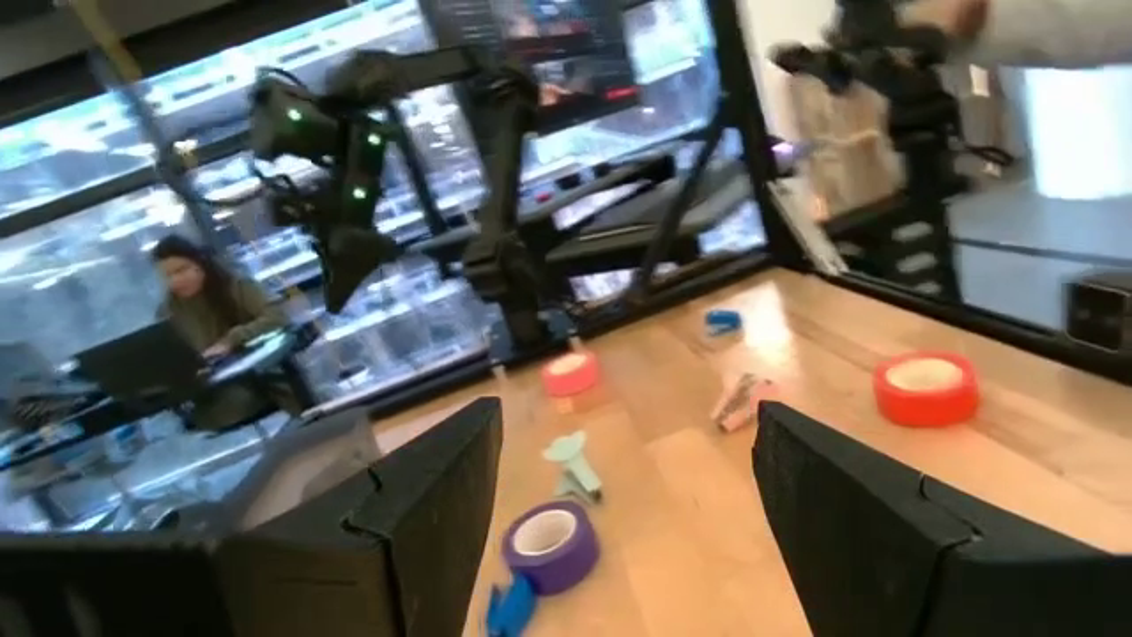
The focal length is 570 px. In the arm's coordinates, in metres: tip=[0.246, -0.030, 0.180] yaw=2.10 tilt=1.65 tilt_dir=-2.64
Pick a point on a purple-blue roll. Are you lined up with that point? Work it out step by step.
Purple-blue roll: at (550, 542)
Spot straight below the gripper: below the image
Gap right in the image ≈ -0.086 m
Gap up in the image ≈ 0.236 m
Image right, in the arm's axes = (cos(yaw), sin(yaw)) = (cos(2.10), sin(2.10)) = (-0.505, 0.863)
Image up, in the arm's axes = (-sin(yaw), cos(yaw)) = (-0.863, -0.505)
Move = gap right × image right + gap up × image up = -0.086 × (-0.505, 0.863) + 0.236 × (-0.863, -0.505) = (-0.160, -0.193) m
New position = tip + move = (0.246, -0.030) + (-0.160, -0.193) = (0.086, -0.223) m
Distance to move = √((-0.160)² + (-0.193)²) = 0.251 m
Lined up (within 0.02 m)? 0.251 ≥ 0.02, so no
